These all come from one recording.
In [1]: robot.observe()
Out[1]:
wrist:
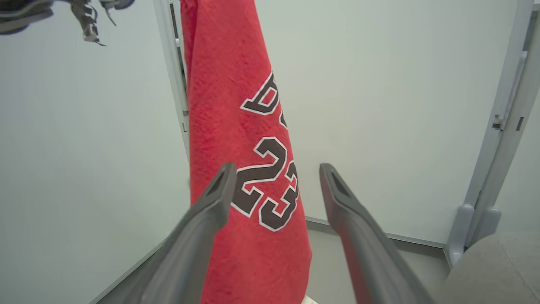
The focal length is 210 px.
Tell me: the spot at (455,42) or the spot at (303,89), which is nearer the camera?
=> The spot at (455,42).
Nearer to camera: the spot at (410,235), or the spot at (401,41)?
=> The spot at (401,41).
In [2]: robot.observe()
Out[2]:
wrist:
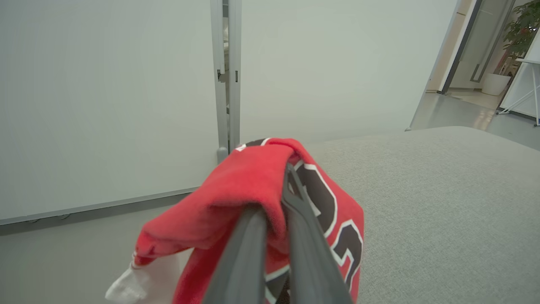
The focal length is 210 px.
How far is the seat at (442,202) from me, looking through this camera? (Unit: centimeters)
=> 34.4 centimetres.
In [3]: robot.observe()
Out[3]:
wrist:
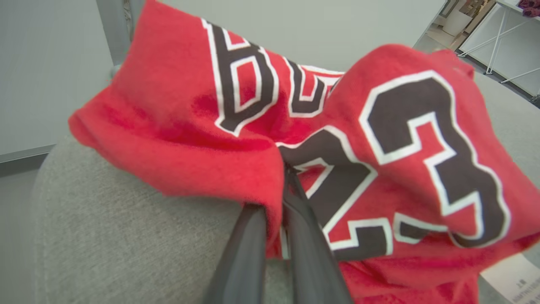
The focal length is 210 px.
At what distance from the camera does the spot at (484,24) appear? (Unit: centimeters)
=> 224.0 centimetres.
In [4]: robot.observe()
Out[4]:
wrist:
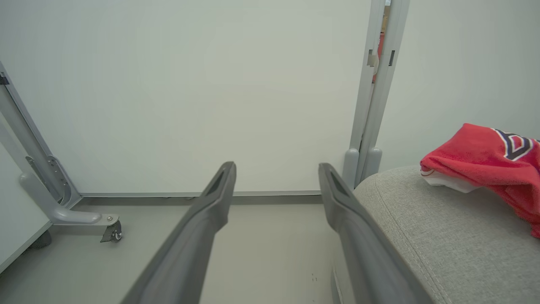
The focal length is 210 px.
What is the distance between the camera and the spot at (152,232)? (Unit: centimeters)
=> 69.9 centimetres.
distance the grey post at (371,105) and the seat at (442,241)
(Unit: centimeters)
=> 44.0 centimetres.
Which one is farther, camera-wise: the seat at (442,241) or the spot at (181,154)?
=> The spot at (181,154).
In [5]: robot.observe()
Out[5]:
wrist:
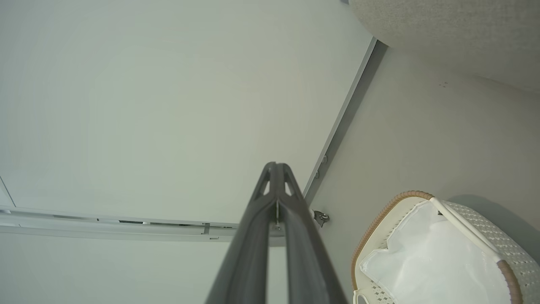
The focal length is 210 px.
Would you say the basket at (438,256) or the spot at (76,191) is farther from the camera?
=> The spot at (76,191).
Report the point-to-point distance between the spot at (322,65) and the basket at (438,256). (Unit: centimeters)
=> 60.5 centimetres.
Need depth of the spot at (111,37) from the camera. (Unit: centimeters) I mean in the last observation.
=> 53.1 centimetres.
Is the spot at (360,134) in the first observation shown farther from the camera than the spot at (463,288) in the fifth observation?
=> Yes.
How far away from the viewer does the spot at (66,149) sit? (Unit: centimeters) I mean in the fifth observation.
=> 66.4 centimetres.
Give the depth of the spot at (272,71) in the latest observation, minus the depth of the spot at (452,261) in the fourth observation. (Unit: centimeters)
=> 46.4 centimetres.
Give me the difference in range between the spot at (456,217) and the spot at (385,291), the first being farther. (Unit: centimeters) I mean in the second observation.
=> 9.3 centimetres.
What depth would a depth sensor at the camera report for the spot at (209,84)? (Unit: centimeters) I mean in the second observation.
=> 66.2 centimetres.
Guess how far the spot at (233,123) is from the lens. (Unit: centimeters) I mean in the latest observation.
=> 75.3 centimetres.
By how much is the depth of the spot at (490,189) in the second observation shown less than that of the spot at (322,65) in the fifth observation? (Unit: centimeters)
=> 29.3 centimetres.
